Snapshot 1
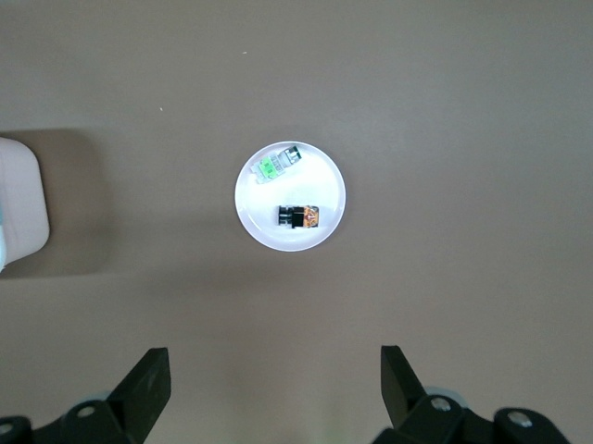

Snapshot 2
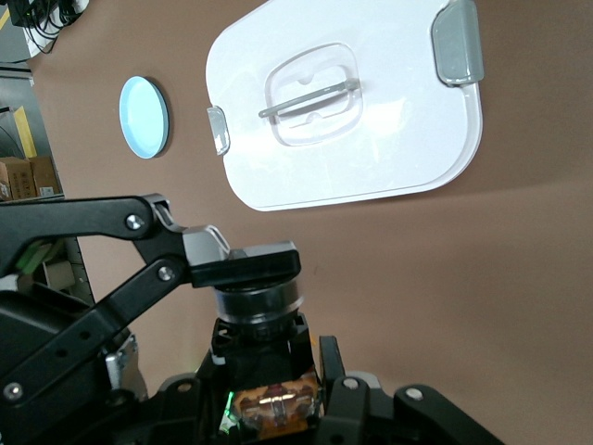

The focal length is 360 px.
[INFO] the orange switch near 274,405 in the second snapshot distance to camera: 5.2 inches.
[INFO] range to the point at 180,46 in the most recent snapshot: 28.8 inches.
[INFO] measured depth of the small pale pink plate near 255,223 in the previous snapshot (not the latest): 24.3 inches.
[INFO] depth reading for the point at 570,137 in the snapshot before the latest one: 23.3 inches.
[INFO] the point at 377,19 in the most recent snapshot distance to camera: 13.2 inches.
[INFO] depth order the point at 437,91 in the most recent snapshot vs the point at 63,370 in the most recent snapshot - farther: The point at 437,91 in the most recent snapshot.
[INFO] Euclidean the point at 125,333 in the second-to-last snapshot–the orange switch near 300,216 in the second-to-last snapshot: 15.6 inches.
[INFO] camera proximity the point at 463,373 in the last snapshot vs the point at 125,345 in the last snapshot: The point at 125,345 in the last snapshot.
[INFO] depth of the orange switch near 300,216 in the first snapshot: 23.4 inches.
